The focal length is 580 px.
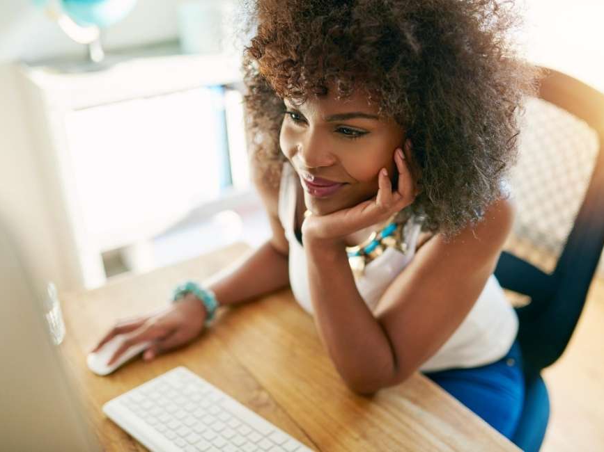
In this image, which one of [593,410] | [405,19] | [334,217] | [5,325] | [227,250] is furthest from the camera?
[593,410]

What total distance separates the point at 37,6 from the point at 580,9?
1969 millimetres

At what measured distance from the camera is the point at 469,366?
1064 millimetres

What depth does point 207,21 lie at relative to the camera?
2142mm

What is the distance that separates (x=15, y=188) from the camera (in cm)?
223

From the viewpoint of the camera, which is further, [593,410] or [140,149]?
[140,149]

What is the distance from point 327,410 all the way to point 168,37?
76.9 inches

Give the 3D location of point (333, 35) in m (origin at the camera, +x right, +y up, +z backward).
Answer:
(0.04, 0.23, -0.71)

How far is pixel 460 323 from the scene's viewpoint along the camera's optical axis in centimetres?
92

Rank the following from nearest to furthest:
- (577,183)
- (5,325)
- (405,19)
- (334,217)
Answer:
(5,325), (405,19), (334,217), (577,183)

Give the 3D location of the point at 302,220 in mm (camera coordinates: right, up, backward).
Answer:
(0, 11, -1073)

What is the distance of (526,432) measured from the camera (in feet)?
3.39

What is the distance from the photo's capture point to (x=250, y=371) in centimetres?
92

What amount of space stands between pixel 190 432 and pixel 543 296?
70 centimetres

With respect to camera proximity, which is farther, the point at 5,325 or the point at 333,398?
the point at 333,398

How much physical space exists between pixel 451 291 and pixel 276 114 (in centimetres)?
42

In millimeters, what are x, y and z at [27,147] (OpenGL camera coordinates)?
(-1042, 300, -2195)

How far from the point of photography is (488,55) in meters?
0.75

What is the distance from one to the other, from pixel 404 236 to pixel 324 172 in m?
0.22

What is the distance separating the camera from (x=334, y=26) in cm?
70

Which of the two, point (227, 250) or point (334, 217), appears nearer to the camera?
point (334, 217)

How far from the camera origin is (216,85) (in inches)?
86.6

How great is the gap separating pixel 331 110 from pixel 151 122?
1521mm
